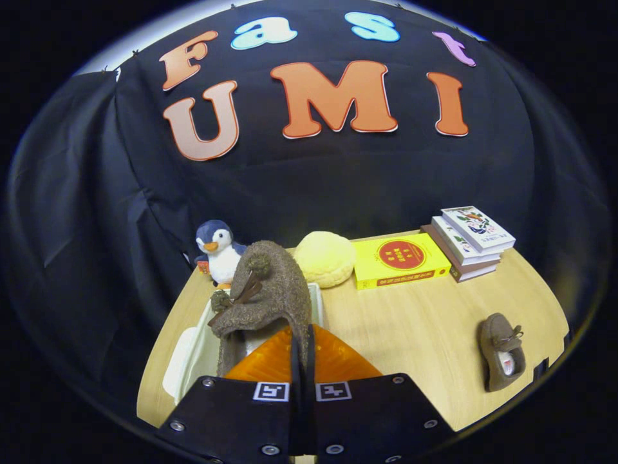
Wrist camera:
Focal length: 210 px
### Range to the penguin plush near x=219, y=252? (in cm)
54.8 cm

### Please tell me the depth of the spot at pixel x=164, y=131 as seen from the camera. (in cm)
60.9 cm

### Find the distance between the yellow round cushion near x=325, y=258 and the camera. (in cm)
49.2 cm

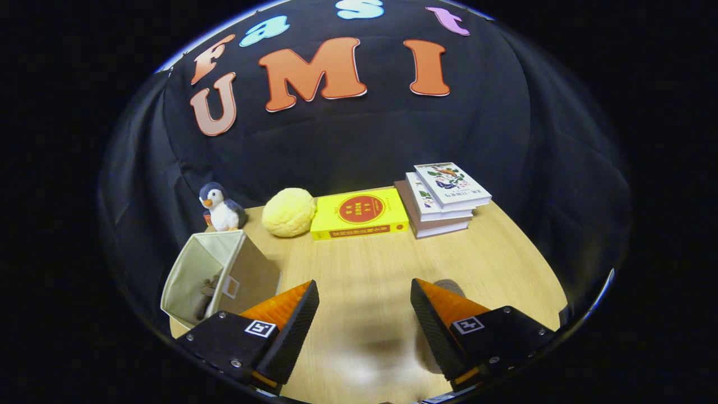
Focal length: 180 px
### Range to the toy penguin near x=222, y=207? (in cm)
50.3 cm

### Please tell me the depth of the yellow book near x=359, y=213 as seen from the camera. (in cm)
52.4 cm

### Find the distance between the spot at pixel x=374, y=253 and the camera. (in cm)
44.3 cm

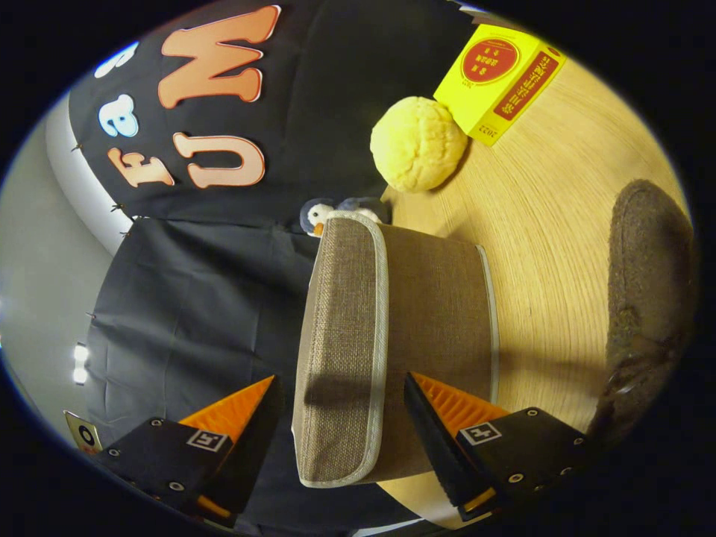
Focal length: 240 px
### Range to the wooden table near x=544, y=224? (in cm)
16.5 cm

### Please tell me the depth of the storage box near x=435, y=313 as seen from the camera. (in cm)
18.1 cm

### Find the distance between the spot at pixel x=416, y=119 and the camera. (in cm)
25.4 cm

